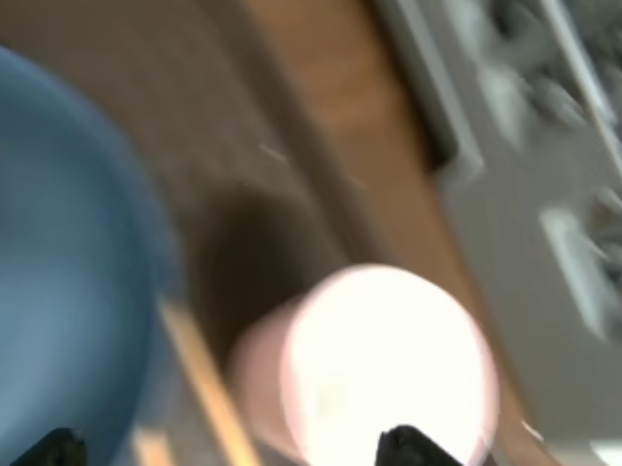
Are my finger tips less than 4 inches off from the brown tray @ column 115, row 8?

no

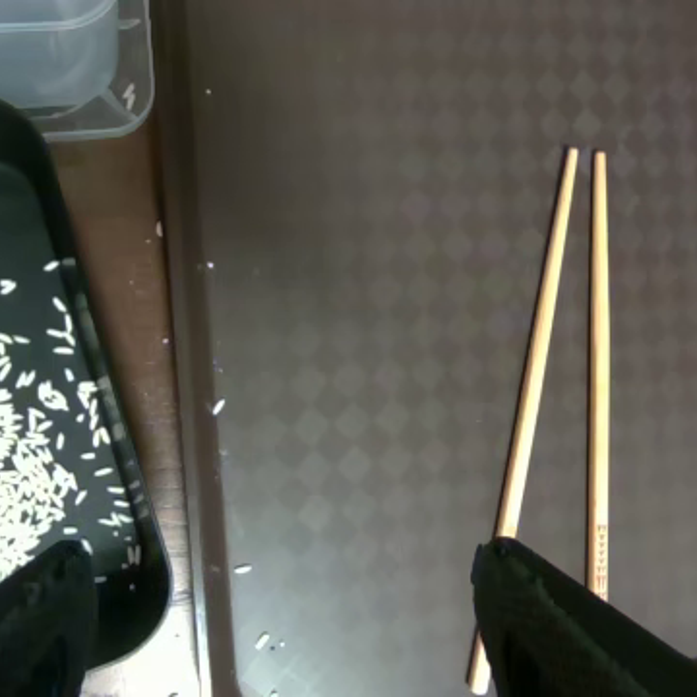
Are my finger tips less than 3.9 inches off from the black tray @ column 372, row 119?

no

